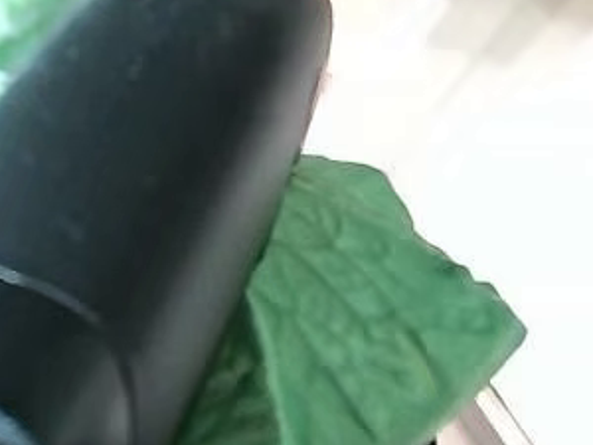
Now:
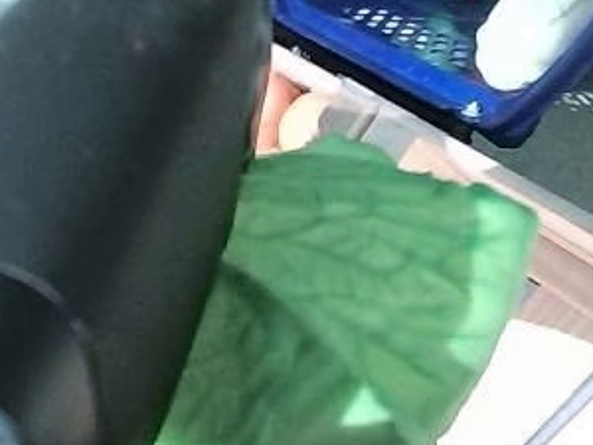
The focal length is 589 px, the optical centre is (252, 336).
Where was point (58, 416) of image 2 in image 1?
moved
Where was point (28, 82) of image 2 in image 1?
moved
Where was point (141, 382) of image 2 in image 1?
on the gripper
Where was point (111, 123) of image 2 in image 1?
moved
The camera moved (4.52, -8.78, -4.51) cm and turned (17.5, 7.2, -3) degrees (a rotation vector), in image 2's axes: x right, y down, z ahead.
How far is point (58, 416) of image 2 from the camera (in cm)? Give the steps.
In image 1: it moved, so can't triangulate
Estimated depth ≈ 5.5 cm
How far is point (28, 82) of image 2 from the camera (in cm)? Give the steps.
In image 1: it moved, so can't triangulate
Estimated depth ≈ 6.6 cm
